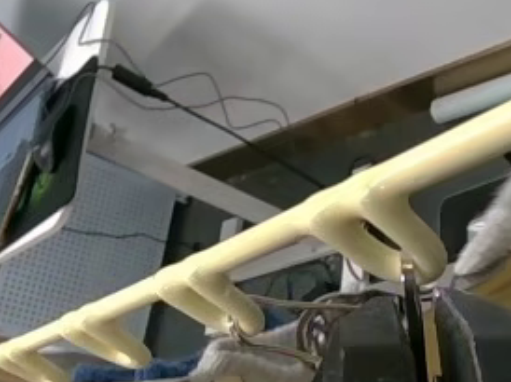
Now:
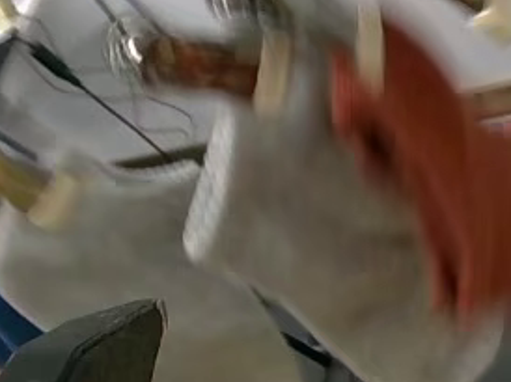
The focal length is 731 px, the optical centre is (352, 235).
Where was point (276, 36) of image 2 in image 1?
moved
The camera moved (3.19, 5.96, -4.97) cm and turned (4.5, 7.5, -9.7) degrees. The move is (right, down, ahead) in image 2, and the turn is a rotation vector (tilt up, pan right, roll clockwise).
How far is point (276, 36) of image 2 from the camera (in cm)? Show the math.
Match in image 1: it moved, so can't triangulate
Estimated depth ≈ 21.0 cm
